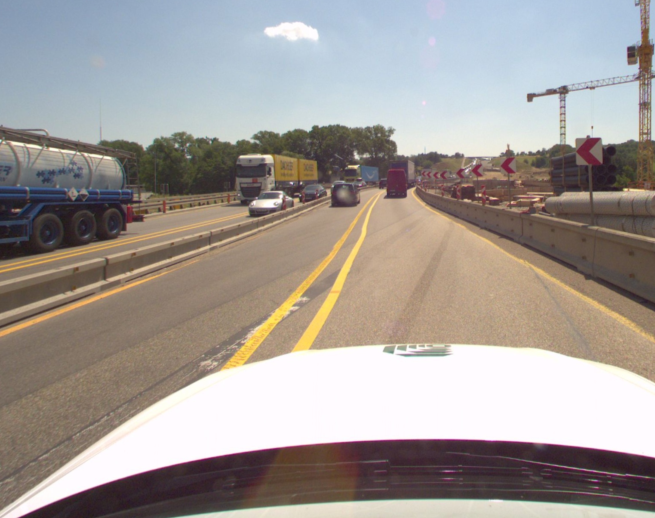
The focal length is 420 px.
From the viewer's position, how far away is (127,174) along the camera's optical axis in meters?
16.5

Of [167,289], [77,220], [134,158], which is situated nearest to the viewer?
[167,289]

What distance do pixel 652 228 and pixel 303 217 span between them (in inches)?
656

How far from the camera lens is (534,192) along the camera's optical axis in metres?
37.3

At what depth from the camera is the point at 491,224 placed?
13205 millimetres

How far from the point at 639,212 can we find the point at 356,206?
21966mm

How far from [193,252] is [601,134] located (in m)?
9.07

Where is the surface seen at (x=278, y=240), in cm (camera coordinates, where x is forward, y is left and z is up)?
(1303, 131, 57)

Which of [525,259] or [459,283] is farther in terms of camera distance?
[525,259]

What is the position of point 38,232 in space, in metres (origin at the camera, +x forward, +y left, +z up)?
(12.50, 7.19, 0.81)

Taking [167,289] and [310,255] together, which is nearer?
[167,289]

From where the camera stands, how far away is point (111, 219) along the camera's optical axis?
1518 cm

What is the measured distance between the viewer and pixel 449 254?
8.88 meters

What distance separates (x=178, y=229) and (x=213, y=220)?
3.73 meters

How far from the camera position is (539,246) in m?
8.60

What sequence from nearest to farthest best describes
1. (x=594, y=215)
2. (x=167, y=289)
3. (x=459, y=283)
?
(x=459, y=283)
(x=167, y=289)
(x=594, y=215)

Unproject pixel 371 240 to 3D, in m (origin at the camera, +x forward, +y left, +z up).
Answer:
(11.95, -1.32, 0.50)

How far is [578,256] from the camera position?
6820 millimetres

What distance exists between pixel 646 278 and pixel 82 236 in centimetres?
1448

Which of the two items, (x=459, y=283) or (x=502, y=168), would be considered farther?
(x=502, y=168)

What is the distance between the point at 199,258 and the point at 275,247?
76.8 inches

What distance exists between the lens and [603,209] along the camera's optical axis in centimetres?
826

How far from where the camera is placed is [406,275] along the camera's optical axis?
7101 millimetres
